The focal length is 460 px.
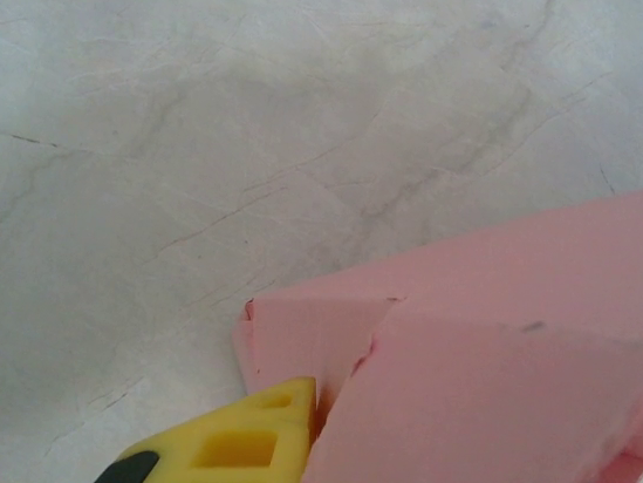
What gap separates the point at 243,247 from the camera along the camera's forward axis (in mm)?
208

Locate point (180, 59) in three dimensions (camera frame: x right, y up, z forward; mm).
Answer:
(-70, 91, 227)

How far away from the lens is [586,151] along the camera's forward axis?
0.289 m

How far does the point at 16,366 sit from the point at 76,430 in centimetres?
3.2

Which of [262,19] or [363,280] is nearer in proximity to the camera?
[363,280]

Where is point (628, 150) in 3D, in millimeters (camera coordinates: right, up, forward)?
(207, 61, 301)

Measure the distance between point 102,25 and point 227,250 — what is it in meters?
0.127

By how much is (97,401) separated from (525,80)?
0.297 meters

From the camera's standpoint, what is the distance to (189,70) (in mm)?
227

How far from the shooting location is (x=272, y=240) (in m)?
0.213

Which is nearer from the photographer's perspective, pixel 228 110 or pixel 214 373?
pixel 214 373

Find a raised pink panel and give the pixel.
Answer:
(515,392)

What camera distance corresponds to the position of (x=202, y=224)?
0.206 m

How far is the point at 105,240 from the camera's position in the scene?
19.3cm

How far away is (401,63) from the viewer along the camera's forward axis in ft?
0.875

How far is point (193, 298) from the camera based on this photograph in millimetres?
196

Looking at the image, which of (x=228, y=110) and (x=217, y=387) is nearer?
(x=217, y=387)
